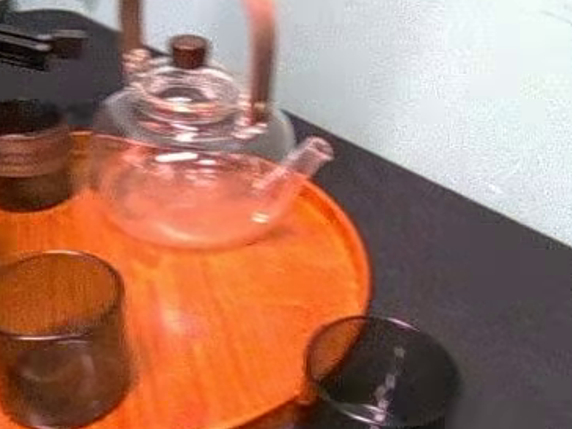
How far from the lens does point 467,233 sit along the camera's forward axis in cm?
46.7

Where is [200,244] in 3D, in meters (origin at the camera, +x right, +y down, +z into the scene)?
(-0.056, 0.020, 0.401)

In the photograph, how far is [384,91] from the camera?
56.4 cm

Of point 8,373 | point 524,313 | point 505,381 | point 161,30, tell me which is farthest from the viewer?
point 161,30

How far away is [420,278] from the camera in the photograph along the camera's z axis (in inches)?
16.25

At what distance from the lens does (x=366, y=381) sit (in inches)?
11.89

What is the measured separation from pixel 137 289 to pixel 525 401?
228mm

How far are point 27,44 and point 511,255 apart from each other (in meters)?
0.359

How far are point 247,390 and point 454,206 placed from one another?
10.44 inches

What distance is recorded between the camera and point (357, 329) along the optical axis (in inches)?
11.22

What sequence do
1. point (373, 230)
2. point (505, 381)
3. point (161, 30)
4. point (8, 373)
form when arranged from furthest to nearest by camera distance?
point (161, 30) → point (373, 230) → point (505, 381) → point (8, 373)

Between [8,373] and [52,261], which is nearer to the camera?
[8,373]

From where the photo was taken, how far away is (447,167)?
1.763ft

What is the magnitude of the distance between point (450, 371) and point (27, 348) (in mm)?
179

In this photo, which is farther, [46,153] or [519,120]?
[519,120]

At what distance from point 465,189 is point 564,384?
0.222 meters

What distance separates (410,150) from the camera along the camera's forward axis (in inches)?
22.08

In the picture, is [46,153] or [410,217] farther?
[410,217]

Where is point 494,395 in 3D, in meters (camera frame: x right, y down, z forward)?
(0.110, 0.096, 0.325)

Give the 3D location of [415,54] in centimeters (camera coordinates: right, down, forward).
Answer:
(10.5, -12.9, 53.0)

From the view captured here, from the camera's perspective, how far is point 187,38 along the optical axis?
40.1cm

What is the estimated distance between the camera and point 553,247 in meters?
0.460

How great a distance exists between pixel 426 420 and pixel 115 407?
0.485ft
